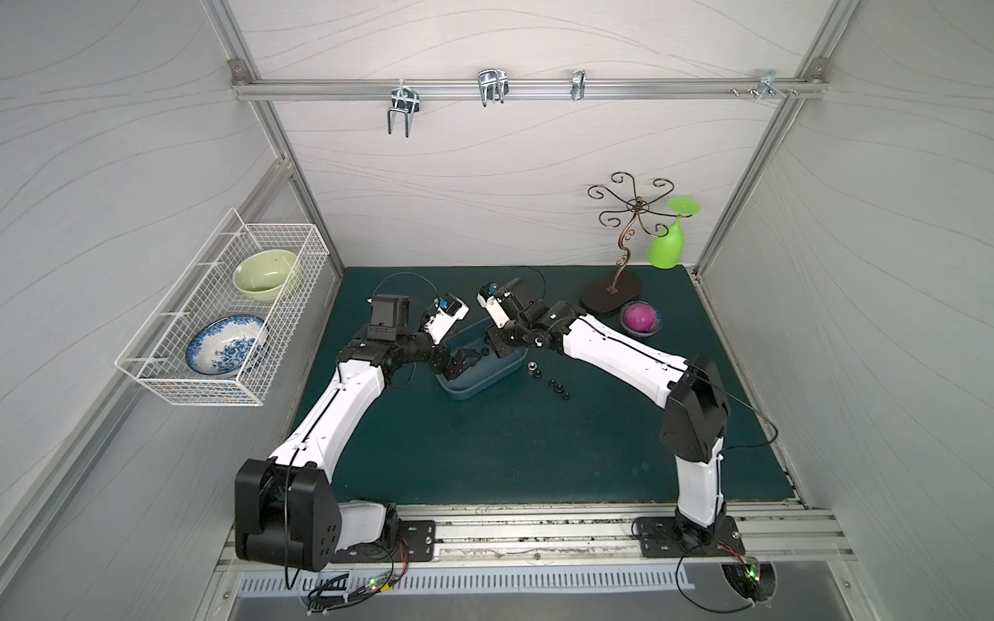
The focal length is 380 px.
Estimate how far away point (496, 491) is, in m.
0.818
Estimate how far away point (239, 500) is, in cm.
41.0
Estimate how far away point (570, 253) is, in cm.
120.4
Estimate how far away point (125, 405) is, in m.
0.528
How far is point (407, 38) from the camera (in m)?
0.759
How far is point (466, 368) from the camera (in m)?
0.749
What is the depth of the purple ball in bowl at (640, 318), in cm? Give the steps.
Edge pixels: (625, 302), (656, 333)
Real span: about 11.8 cm
Apparent span = sqrt((656 - 625)^2 + (333 - 302)^2) = 44 px
Depth = focal length * real span / apparent span = 380 * 11.8 / 44 = 101.9 cm
